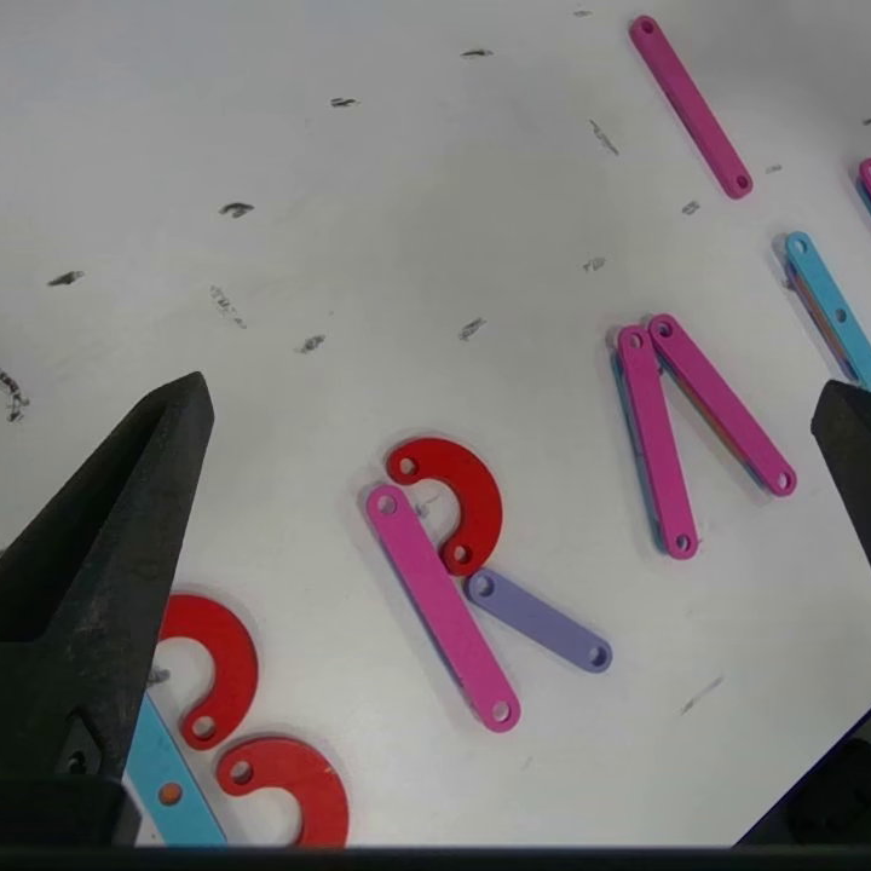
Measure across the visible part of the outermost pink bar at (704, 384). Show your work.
True span ≈ 13.2 cm
Edge pixels: (652, 318), (790, 493)
Span in pixels = √((790 − 652)² + (493 − 318)²) = 223 px
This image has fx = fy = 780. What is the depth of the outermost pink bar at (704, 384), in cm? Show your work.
Distance = focal length × true span ÷ span in pixels = 780 × 13.2 ÷ 223 = 46.2 cm
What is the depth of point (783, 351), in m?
0.483
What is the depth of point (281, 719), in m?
0.348
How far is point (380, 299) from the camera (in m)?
0.401
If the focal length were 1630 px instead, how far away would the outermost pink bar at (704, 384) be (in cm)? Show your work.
Distance = focal length × true span ÷ span in pixels = 1630 × 13.2 ÷ 223 = 96.5 cm
